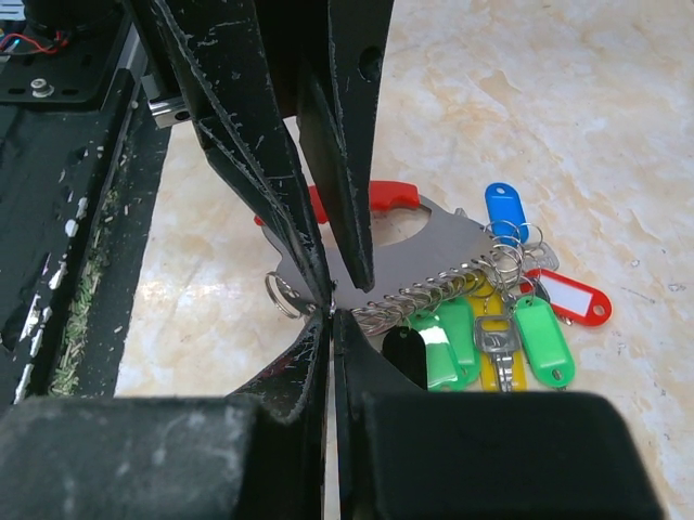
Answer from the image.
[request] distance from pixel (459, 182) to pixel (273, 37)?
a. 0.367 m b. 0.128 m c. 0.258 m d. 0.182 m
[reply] d.
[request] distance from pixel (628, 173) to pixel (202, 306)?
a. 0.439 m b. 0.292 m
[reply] b.
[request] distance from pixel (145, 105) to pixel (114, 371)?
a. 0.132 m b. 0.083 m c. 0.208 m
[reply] c.
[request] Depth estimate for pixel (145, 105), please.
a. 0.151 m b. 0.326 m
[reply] b.
